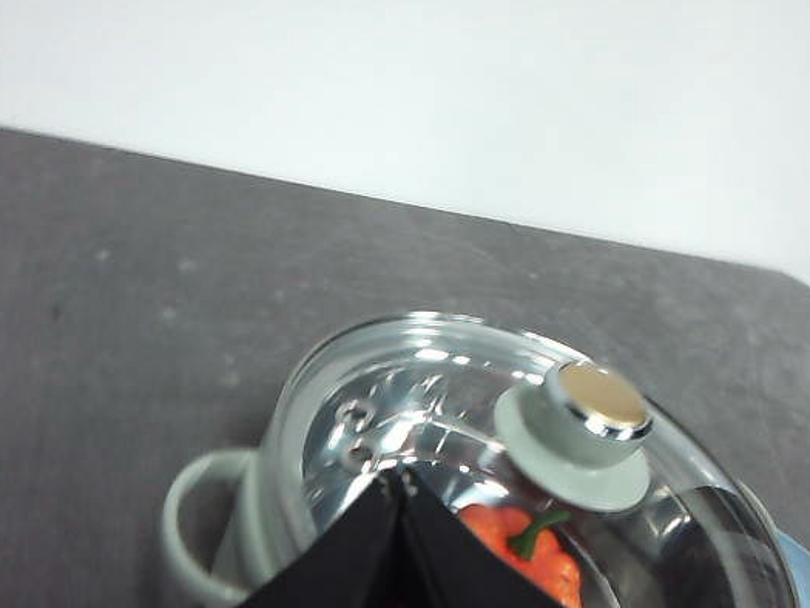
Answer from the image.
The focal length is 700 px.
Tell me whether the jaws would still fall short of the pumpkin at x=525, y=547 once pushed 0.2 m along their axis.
No.
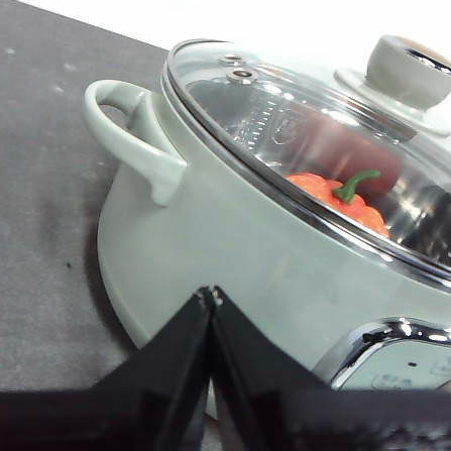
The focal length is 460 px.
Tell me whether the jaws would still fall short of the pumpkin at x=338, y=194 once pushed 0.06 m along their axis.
Yes.
